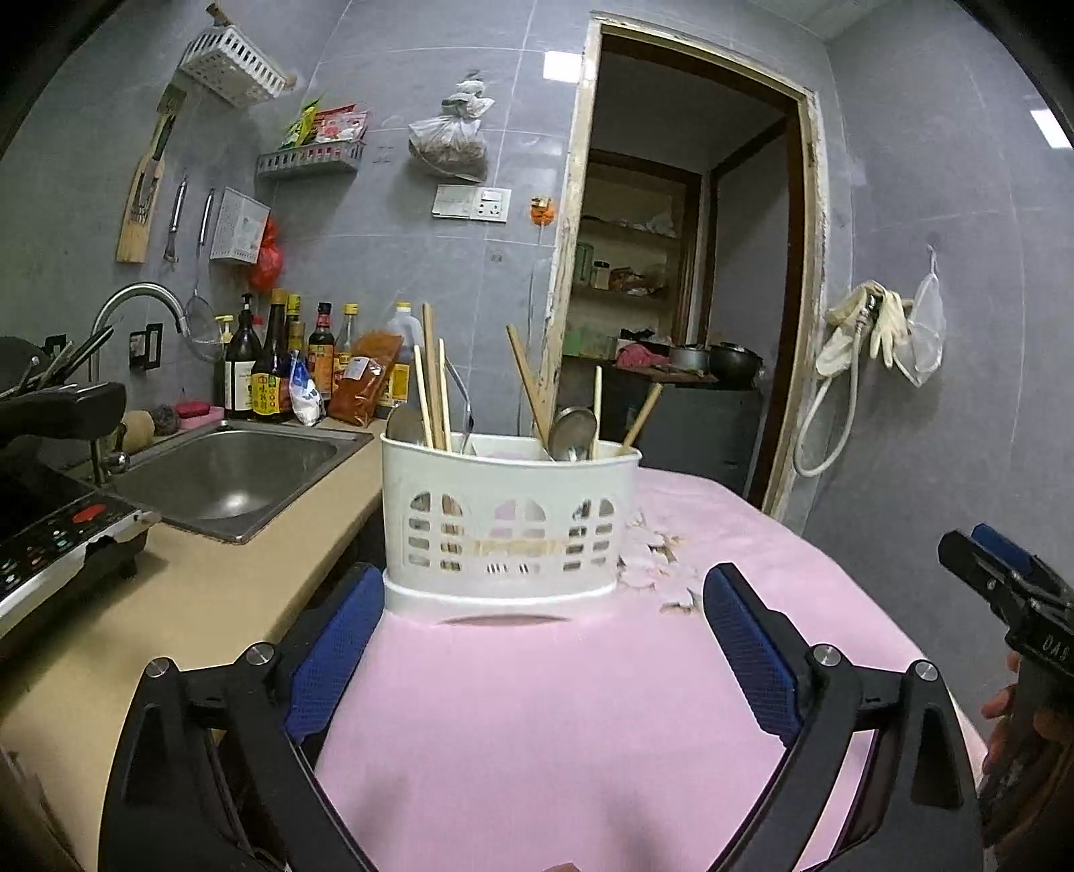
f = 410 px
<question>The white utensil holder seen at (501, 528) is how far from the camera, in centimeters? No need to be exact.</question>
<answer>26 centimetres</answer>
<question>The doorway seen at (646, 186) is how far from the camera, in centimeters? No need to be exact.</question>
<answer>196 centimetres</answer>
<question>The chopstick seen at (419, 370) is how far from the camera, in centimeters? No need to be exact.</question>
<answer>31 centimetres</answer>
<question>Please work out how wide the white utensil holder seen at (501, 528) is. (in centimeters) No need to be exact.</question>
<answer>17 centimetres</answer>
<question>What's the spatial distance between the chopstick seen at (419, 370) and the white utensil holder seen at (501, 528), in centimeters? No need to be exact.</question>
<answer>14 centimetres</answer>
